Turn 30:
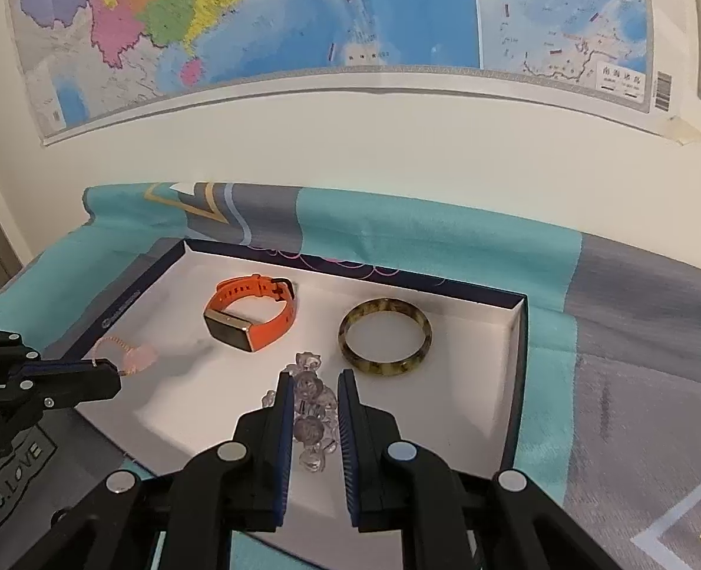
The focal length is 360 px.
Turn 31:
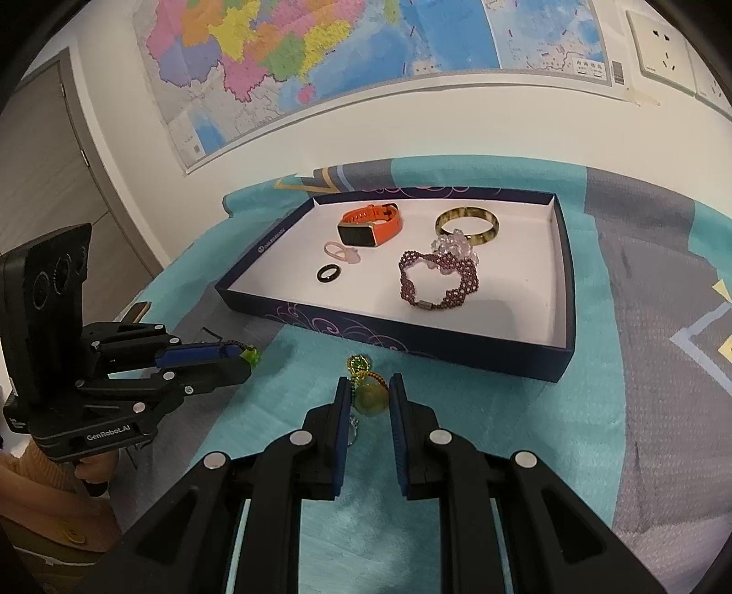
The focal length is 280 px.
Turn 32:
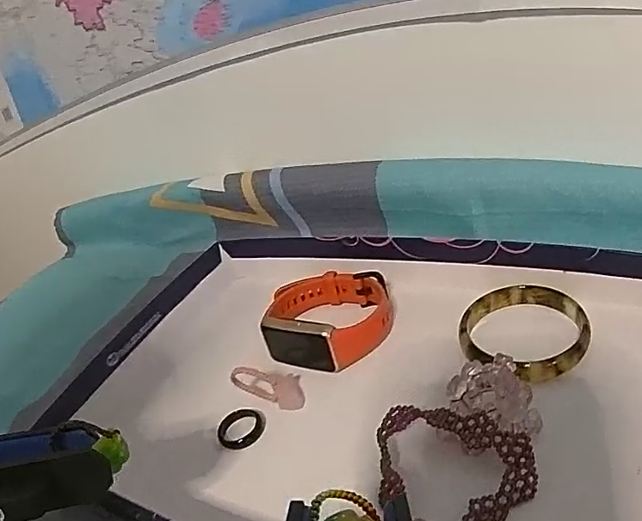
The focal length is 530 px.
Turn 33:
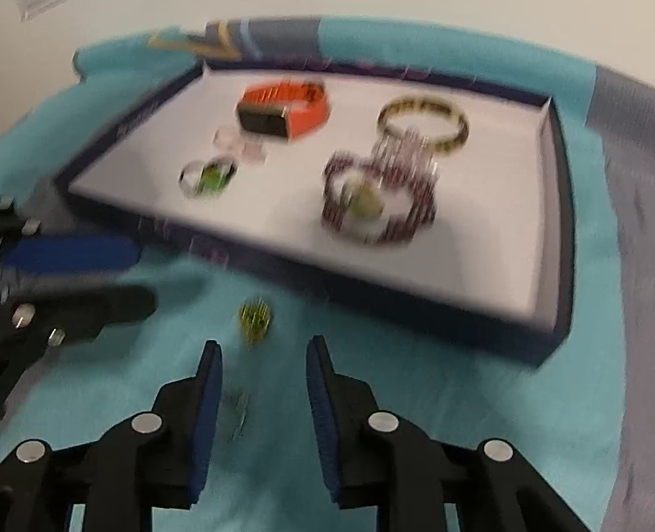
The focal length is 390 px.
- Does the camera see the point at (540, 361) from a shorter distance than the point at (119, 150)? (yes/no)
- Yes
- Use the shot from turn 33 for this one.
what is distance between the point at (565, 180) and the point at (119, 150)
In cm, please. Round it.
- Approximately 29 centimetres
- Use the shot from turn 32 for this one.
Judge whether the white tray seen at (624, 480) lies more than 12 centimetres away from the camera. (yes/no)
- Yes
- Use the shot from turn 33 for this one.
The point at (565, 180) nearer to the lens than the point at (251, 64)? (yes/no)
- Yes
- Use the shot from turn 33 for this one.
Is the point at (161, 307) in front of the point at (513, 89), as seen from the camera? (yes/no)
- Yes
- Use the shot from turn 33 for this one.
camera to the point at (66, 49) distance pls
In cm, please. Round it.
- Approximately 48 centimetres
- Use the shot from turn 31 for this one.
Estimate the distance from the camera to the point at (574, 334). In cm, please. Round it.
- Approximately 11 centimetres
